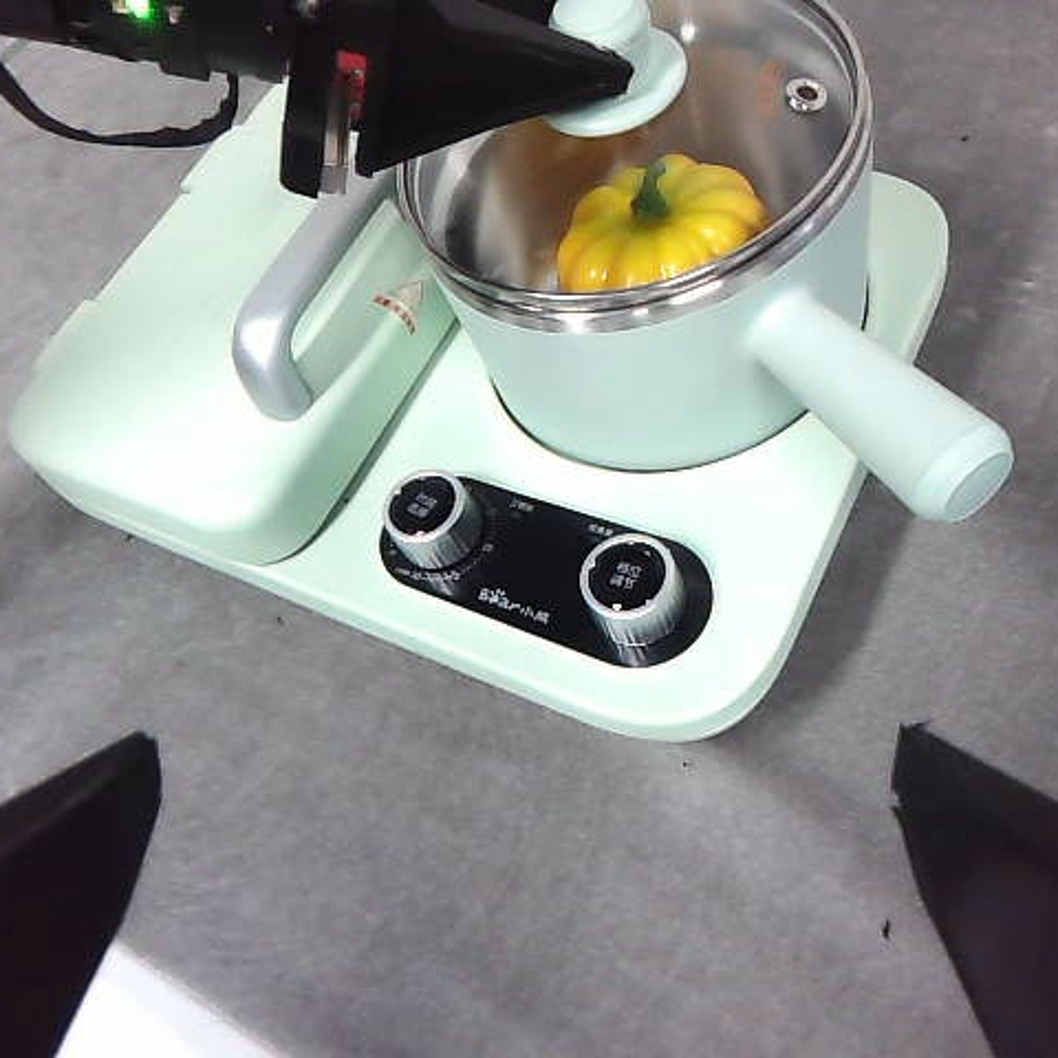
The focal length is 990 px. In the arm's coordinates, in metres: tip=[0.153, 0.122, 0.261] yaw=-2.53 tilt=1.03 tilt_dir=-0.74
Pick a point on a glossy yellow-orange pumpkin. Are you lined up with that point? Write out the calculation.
Glossy yellow-orange pumpkin: pixel (662, 221)
Going straight down, the gripper lands at: (790, 1051)
Gap right in the image ~ 0.008 m, after correcting for the viewing angle (in raw pixels, the point is left of the landing spot)
Gap up in the image ~ 0.251 m
Image right, in the arm's axes = (cos(yaw), sin(yaw)) = (cos(-2.53), sin(-2.53)) = (-0.819, -0.574)
Image up, in the arm's axes = (-sin(yaw), cos(yaw)) = (0.574, -0.819)
Move = gap right * image right + gap up * image up = 0.008 * (-0.819, -0.574) + 0.251 * (0.574, -0.819) = (0.138, -0.210) m
Goal = tip + move = (0.153, 0.122) + (0.138, -0.210) = (0.291, -0.088) m
Distance to move = sqrt(0.138**2 + (-0.210)**2) = 0.251 m
Lined up (within 0.02 m)? 0.251 >= 0.02, so no
